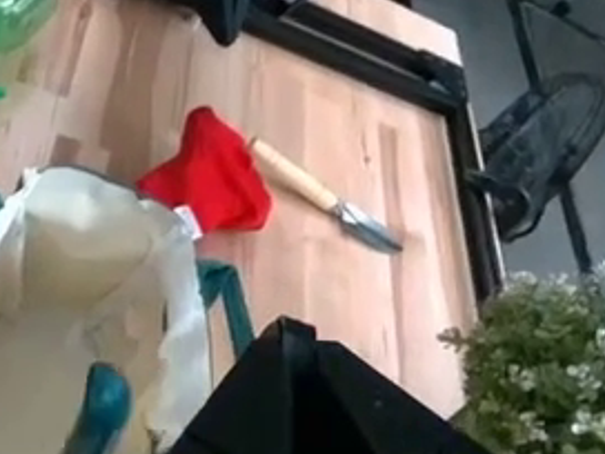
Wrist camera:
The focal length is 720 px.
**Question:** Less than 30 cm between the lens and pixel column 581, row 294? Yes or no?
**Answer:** No.

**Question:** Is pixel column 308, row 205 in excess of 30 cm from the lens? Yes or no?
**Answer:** Yes.

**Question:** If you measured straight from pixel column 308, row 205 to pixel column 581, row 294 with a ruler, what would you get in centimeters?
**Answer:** 27.1

